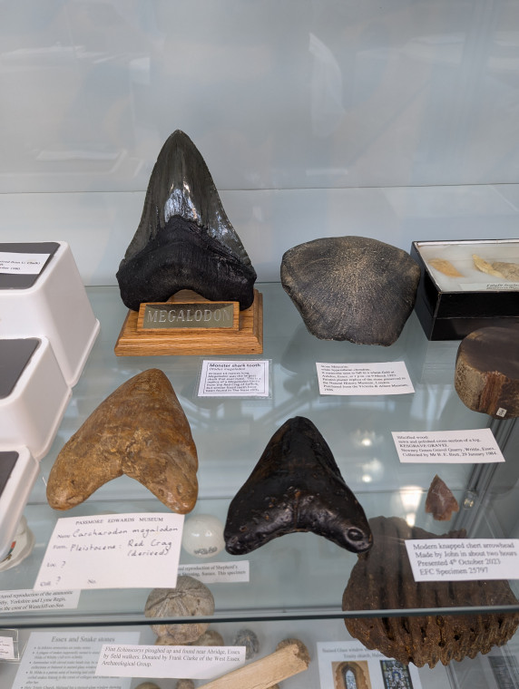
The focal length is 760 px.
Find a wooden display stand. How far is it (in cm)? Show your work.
Position in the image: (192, 336)
Endpoints: (118, 338), (261, 327)
Size in pixels = √((261 - 118)² + (338 - 327)²) = 143 px
True size ≈ 14.4 cm
Depth = focal length · true size / size in pixels = 760 · 14.4 / 143 = 76.5 cm
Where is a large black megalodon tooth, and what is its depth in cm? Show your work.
Position in the image: (185, 237)
Endpoints: (174, 131), (192, 289)
Size in pixels = √((192 - 174)² + (289 - 131)²) = 159 px
True size ≈ 15.4 cm
Depth = focal length · true size / size in pixels = 760 · 15.4 / 159 = 73.6 cm
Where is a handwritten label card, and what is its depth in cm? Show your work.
Position in the image: (112, 552)
Endpoints: (42, 563), (180, 543)
Size in pixels = √((180 - 42)² + (563 - 543)²) = 139 px
True size ≈ 10.7 cm
Depth = focal length · true size / size in pixels = 760 · 10.7 / 139 = 58.5 cm
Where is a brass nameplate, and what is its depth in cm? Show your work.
Position in the image: (187, 315)
Endpoints: (139, 316), (236, 315)
Size in pixels = √((236 - 139)² + (316 - 315)²) = 97 px
True size ≈ 9.8 cm
Depth = focal length · true size / size in pixels = 760 · 9.8 / 97 = 76.8 cm
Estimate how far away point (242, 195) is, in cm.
82.1
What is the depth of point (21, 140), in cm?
78.5
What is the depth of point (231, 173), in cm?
80.7
